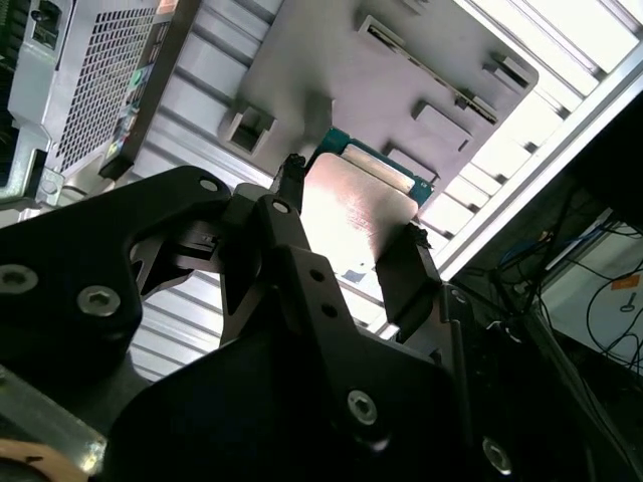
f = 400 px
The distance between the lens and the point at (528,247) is 52.8 in.
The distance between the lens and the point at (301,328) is 2.9 in.
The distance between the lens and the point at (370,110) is 14.2 in.
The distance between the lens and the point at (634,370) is 63.0 in.
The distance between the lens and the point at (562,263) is 51.2 in.
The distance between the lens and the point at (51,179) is 9.4 in.
